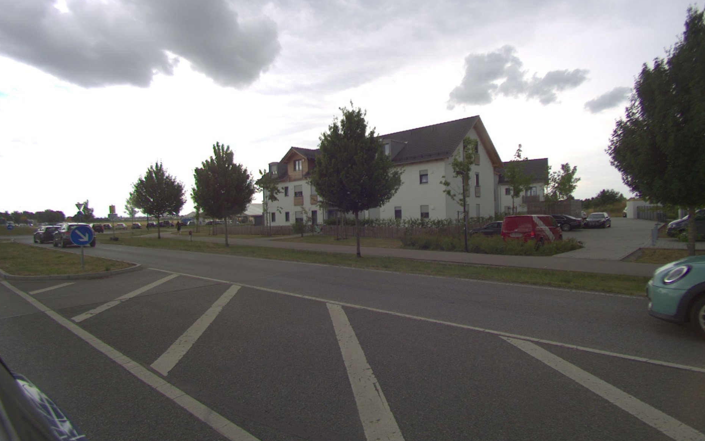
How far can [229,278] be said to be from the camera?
984cm

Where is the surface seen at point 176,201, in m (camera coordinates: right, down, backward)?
(-15.86, -1.68, -33.67)

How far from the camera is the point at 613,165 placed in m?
11.4

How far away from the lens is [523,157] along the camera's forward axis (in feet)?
100

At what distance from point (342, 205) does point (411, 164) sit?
659 inches

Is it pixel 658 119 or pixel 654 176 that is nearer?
pixel 658 119

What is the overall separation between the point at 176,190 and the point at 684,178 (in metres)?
34.1

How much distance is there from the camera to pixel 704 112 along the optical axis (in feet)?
28.5

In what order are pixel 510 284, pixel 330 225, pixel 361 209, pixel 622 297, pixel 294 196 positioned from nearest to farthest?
1. pixel 622 297
2. pixel 510 284
3. pixel 361 209
4. pixel 330 225
5. pixel 294 196

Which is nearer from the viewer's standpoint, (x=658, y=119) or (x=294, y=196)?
(x=658, y=119)

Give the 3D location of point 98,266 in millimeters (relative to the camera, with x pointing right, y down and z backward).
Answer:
(-8408, 1472, -12353)

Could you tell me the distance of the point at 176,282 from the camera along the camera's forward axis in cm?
944

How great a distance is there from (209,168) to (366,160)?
12539 mm

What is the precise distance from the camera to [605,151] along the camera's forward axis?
37.3 ft

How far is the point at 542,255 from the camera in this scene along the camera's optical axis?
1788cm

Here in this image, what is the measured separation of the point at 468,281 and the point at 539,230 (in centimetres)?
1300

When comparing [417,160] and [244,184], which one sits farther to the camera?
[417,160]

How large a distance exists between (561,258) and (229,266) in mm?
13649

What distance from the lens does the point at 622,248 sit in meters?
20.6

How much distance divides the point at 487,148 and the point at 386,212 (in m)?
11.7

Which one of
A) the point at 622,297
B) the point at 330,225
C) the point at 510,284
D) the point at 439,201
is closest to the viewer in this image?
the point at 622,297

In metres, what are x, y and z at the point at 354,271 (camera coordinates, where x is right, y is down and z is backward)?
(0.04, 1.47, -11.23)

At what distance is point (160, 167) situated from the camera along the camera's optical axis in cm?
3403
